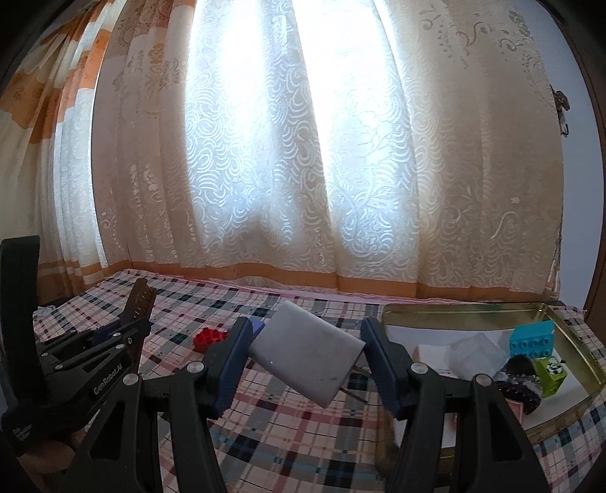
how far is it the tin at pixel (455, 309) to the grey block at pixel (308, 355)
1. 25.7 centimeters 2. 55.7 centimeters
1

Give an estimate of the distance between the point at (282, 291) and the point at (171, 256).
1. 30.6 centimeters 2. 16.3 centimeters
1

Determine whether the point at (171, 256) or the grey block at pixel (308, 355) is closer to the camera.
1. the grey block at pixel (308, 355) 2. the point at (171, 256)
1

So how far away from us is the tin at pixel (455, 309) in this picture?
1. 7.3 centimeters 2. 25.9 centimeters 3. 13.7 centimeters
2

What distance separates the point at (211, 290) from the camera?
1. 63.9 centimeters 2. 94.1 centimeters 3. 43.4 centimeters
3

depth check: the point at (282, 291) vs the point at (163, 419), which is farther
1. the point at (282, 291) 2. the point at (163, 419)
1

